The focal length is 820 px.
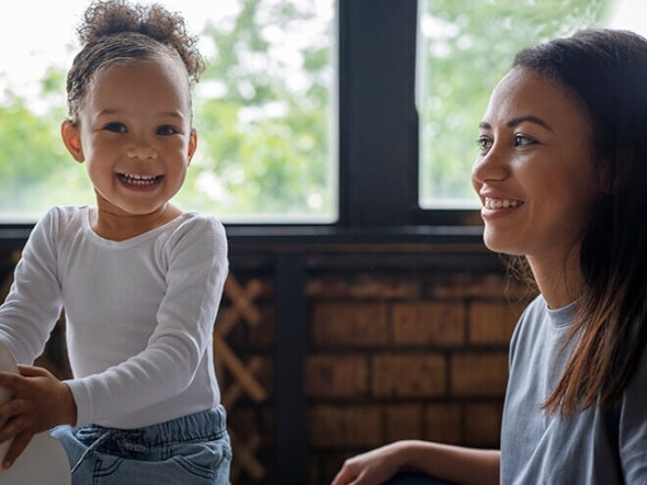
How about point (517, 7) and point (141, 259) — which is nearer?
point (141, 259)

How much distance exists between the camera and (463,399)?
103 inches

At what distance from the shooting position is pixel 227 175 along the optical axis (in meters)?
2.47

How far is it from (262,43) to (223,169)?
41 cm

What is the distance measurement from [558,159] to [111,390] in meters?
0.62

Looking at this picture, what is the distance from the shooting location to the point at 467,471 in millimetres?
1306

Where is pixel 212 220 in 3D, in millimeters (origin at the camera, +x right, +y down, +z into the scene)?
(-143, -28, 1047)

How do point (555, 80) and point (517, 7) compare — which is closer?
point (555, 80)

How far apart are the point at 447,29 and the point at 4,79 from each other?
4.41 feet

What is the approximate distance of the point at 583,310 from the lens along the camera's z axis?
3.50ft

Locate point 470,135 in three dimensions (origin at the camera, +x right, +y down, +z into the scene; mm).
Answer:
(465, -339, 2588)

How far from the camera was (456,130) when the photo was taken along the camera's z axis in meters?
2.60

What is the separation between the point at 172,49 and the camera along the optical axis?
3.41 ft

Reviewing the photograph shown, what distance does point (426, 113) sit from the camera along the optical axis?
2627 mm

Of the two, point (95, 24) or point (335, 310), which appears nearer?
point (95, 24)

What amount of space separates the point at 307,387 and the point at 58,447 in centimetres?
174

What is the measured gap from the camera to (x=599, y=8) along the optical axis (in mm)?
2166

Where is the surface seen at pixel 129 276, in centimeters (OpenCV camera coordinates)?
(-24, 4, 102)

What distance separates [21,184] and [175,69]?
167cm

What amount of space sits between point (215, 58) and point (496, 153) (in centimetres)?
152

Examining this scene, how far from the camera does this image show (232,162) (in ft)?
8.14
